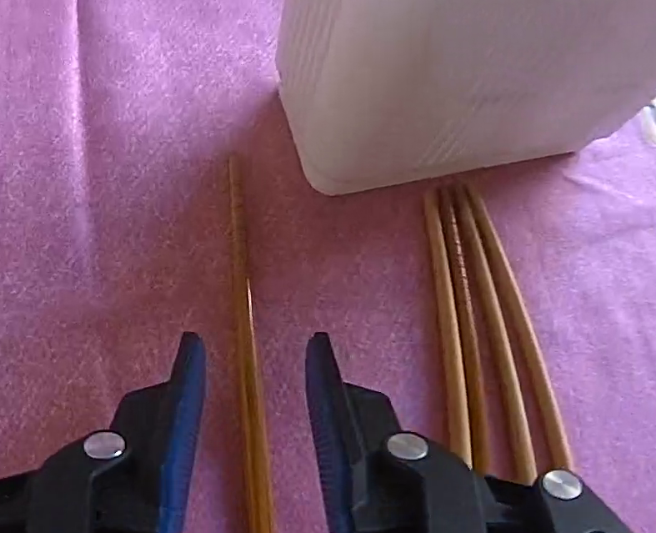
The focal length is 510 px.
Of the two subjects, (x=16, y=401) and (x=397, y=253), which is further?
(x=397, y=253)

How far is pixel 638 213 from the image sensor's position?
20.1cm

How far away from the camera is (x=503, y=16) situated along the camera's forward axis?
8.7cm

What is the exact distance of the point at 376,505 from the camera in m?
0.075

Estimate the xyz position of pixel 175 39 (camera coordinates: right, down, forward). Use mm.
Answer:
(-56, -86, 175)

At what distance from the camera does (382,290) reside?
164 mm

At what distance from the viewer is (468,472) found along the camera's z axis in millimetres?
77

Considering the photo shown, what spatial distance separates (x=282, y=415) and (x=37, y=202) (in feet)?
0.338

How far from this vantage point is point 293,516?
138mm

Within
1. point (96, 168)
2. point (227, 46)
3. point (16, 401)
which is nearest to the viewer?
point (16, 401)

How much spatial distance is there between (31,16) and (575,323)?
0.246 meters

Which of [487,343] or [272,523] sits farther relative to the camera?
[487,343]

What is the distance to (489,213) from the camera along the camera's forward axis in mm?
181

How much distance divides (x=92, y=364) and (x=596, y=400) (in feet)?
0.573

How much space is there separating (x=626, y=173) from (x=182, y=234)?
19.3cm

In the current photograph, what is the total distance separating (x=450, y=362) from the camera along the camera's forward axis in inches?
6.24

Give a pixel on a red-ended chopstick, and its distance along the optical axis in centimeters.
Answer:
(246,313), 15.2 centimeters

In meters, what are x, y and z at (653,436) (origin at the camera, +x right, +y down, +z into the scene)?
(0.136, 0.071, 0.172)
